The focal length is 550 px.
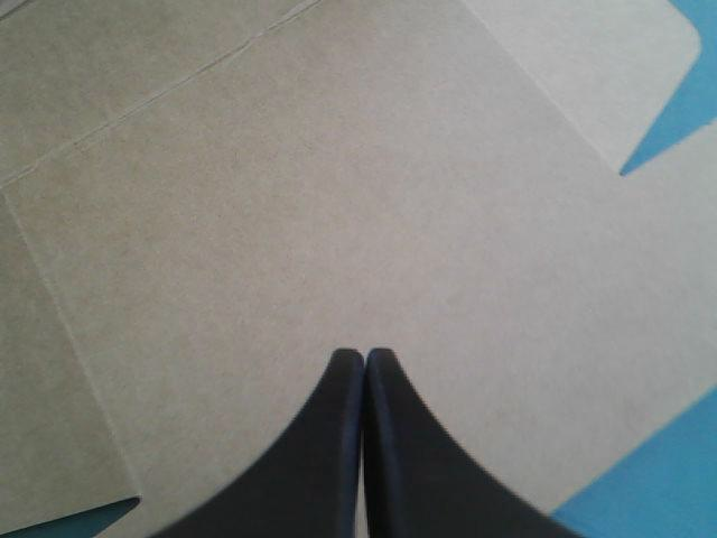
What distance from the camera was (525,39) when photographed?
0.408 metres

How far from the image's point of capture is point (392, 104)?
0.371 metres

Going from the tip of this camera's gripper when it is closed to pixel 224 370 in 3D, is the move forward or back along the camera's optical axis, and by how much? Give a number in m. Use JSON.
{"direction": "forward", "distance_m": 0.160}

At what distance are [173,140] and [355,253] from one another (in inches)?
5.32

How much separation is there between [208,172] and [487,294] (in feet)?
0.590

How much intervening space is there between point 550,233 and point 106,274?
255 millimetres

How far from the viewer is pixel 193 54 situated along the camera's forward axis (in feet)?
1.237

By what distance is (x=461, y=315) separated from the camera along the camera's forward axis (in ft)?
1.002

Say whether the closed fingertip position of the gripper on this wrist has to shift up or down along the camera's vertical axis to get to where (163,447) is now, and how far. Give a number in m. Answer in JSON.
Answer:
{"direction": "down", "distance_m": 0.065}

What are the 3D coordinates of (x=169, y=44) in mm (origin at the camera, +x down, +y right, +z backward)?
(-135, -128, -379)

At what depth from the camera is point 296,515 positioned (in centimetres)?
6.3

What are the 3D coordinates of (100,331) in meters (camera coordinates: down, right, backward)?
(0.045, -0.132, -0.286)

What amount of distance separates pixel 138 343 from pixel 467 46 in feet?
0.970

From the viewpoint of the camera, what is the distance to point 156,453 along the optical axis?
26.2 cm

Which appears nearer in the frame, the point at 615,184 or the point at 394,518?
the point at 394,518

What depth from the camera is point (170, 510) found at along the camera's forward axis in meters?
0.252

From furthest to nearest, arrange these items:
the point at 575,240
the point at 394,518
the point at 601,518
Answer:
the point at 575,240 > the point at 601,518 > the point at 394,518

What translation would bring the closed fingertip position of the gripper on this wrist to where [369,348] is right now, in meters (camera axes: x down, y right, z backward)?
(0.024, 0.005, -0.171)

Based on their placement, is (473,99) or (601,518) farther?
(473,99)

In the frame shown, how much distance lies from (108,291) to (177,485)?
10.7 cm

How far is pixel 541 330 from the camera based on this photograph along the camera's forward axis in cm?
30.5

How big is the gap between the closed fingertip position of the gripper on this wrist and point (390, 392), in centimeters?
2.6

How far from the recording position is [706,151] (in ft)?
1.218

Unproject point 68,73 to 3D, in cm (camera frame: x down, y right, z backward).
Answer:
(-10.9, -18.6, -36.0)

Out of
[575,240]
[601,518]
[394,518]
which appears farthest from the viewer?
[575,240]

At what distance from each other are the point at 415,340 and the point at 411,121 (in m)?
0.149

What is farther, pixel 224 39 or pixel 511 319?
pixel 224 39
